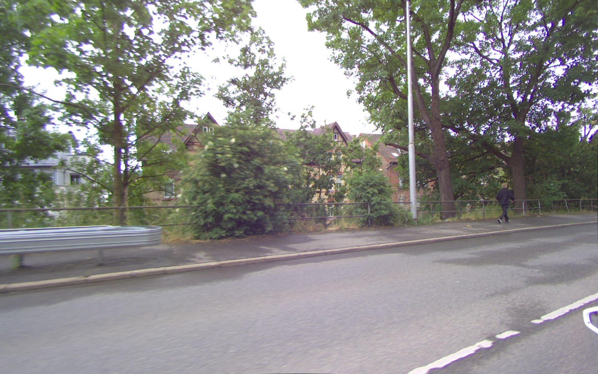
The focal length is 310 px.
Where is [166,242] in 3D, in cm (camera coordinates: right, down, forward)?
(-330, 126, 751)

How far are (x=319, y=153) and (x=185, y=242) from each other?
14.3 meters

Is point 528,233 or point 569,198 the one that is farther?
point 569,198

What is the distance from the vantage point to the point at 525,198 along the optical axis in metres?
20.8

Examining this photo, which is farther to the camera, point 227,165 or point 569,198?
point 569,198

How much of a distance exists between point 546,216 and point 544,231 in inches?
209

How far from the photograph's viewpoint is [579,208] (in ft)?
70.1

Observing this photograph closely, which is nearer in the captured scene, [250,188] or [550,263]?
[550,263]

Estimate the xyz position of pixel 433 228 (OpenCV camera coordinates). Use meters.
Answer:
(4.66, 1.32, 10.80)

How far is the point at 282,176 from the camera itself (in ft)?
28.4

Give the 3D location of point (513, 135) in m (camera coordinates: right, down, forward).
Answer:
(12.97, -3.16, 18.77)

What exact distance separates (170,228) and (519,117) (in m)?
19.8

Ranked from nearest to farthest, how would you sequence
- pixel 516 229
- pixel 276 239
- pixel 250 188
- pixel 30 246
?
pixel 30 246, pixel 276 239, pixel 250 188, pixel 516 229

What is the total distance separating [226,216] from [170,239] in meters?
1.60

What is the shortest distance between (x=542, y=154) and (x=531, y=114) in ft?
25.9

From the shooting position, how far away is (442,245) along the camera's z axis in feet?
27.6

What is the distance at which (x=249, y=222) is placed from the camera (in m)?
10.3

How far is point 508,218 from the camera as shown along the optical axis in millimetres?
14512

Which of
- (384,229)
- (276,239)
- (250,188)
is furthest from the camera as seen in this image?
(384,229)

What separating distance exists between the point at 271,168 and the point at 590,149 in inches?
1036

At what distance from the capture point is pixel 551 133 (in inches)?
709

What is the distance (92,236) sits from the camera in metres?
5.48

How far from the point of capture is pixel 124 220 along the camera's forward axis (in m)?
7.69
